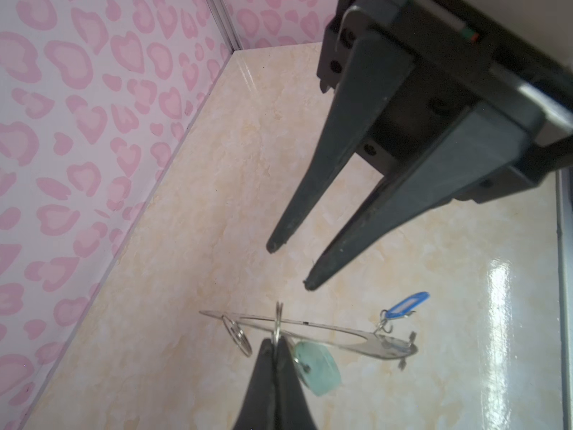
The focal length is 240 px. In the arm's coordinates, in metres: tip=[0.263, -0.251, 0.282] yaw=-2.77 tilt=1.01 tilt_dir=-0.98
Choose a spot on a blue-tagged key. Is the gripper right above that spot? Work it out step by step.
Blue-tagged key: at (407, 305)
Where the gripper would land: (340, 354)
Gap right in the image ≈ 0.096 m
Gap up in the image ≈ 0.054 m
Image right, in the arm's axes = (cos(yaw), sin(yaw)) = (cos(-2.77), sin(-2.77)) = (-0.932, -0.363)
Image up, in the arm's axes = (-sin(yaw), cos(yaw)) = (0.363, -0.932)
Move = gap right · image right + gap up · image up = 0.096 · (-0.932, -0.363) + 0.054 · (0.363, -0.932) = (-0.070, -0.085) m
Target = tip + move = (0.263, -0.251) + (-0.070, -0.085) = (0.193, -0.336) m
Length of the move = √((-0.070)² + (-0.085)²) = 0.110 m
Lined up (within 0.02 m)? 0.110 ≥ 0.02, so no
